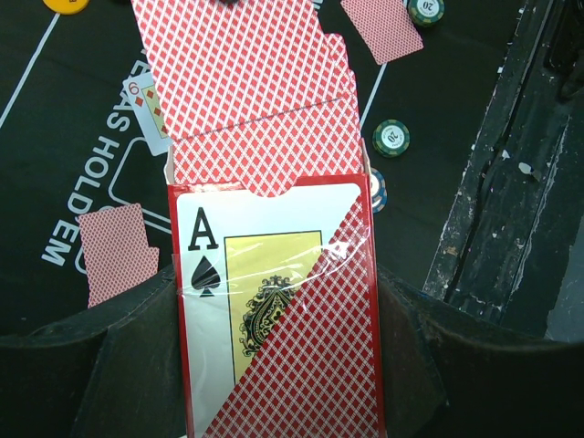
Depth of the point at (80,158) from the viewer? Round it. Use a full sentence.
Answer:
Judging by eye, the point at (80,158) is 14 inches from the camera.
So how far is the point at (318,258) from the point at (73,258)? Round it. Use a full sentence.
Answer:
The point at (73,258) lies at a distance from the point at (318,258) of about 13 inches.
I want the depth gap: how far behind the point at (318,258) is the point at (99,137)? Round it. Use a full sentence.
Answer:
The depth of the point at (99,137) exceeds that of the point at (318,258) by 10 inches.
Can you tell how far the point at (418,18) is from the camera? Round it. Use a full sentence.
Answer:
The camera sees the point at (418,18) at a depth of 16 inches.
How far do you reckon the point at (418,18) is from the point at (71,166)? Round it. Use a full sentence.
Answer:
In the real scene, the point at (418,18) and the point at (71,166) are separated by 16 inches, point to point.
what is distance of the point at (73,258) to the camera
Round it. Use a full sentence.
Answer:
In camera coordinates, the point at (73,258) has a depth of 14 inches.
